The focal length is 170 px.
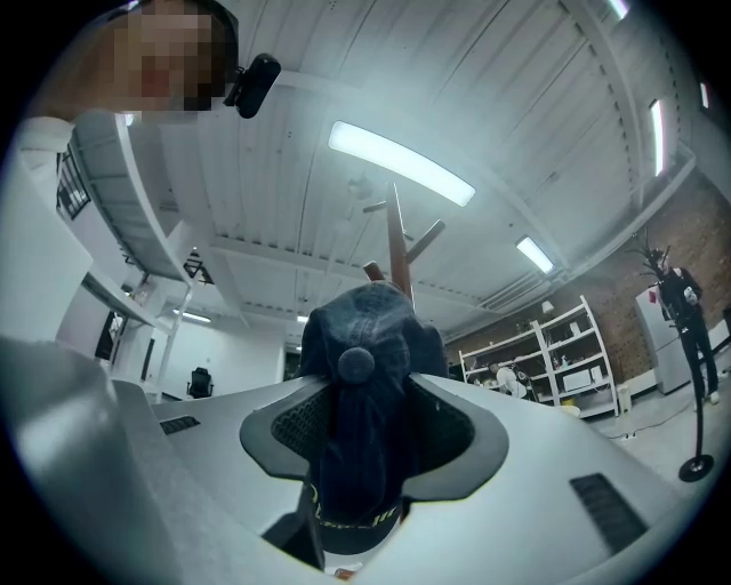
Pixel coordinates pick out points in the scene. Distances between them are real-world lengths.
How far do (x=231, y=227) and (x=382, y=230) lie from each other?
193.0 centimetres

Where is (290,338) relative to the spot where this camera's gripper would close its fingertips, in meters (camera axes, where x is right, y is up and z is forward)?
(-2.217, -1.193, 4.259)

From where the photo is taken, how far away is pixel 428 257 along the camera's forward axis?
2397mm

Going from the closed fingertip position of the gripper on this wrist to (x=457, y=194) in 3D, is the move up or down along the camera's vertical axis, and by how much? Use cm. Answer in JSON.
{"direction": "up", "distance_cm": 84.8}

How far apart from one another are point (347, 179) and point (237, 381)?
15.892 feet

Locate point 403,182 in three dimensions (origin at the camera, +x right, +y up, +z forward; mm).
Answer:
(303, 1062, 1461)

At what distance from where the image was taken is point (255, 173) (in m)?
1.26

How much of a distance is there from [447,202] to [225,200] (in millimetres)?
2451

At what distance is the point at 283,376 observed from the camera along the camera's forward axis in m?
4.04

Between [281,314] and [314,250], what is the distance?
211.6 cm

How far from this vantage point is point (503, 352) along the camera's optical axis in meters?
3.04

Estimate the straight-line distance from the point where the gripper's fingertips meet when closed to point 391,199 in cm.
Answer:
40.3

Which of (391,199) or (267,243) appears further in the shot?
(267,243)

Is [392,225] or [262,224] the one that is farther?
[262,224]

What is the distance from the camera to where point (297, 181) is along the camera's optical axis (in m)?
1.40

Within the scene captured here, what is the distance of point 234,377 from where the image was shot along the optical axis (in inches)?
130.65

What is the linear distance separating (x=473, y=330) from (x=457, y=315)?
62.3 cm

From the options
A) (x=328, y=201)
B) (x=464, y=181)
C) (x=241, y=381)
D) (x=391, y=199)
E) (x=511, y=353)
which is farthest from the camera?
(x=241, y=381)

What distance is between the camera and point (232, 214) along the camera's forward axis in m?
1.60

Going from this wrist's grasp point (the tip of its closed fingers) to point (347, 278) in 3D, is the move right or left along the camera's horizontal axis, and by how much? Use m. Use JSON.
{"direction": "left", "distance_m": 0.344}

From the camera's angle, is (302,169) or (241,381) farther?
(241,381)

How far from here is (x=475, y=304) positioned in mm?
3367

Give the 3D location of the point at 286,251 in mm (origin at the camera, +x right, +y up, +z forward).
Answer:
(-1161, 561, 2150)

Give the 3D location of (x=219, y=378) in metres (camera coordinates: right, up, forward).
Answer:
(-3.748, -2.108, 3.148)

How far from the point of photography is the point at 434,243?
7.087 feet

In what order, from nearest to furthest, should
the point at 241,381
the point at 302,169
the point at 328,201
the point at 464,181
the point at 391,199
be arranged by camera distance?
the point at 391,199 → the point at 464,181 → the point at 302,169 → the point at 328,201 → the point at 241,381

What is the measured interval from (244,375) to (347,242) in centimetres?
410.6
